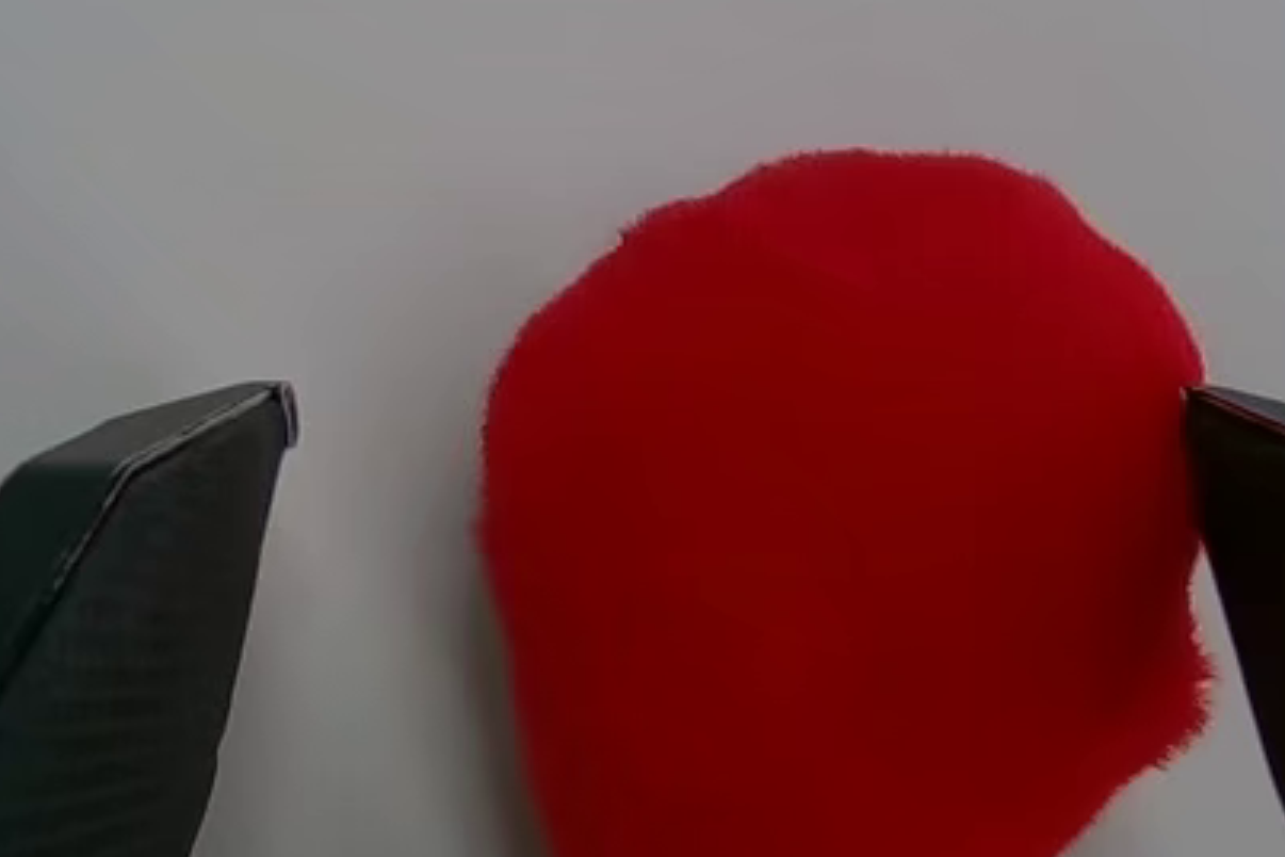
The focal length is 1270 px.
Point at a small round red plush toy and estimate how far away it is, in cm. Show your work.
Location: (842, 538)
Endpoints: (501, 610), (1188, 596)
Size in the image = sqrt((1188 - 501)^2 + (610 - 596)^2) = 687 px
Physical size: about 5.2 cm
Depth = focal length * physical size / size in the image = 1270 * 5.2 / 687 = 9.6 cm
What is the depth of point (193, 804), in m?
0.082
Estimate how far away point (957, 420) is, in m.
0.088
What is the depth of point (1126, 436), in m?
0.092
